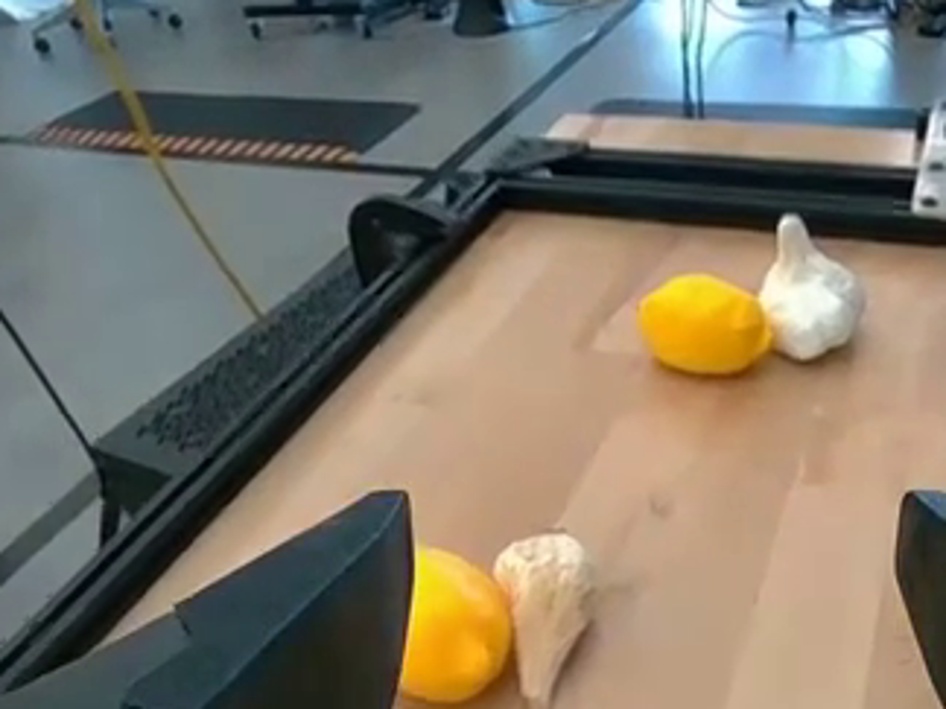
Question: Which half of a non-mirrored copy of this photo contains the lemon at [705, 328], right or left?
Answer: right

Question: If an object sitting exactly at the photo's centre swapped places with the lemon, which way would that object move, right or left?
Answer: right

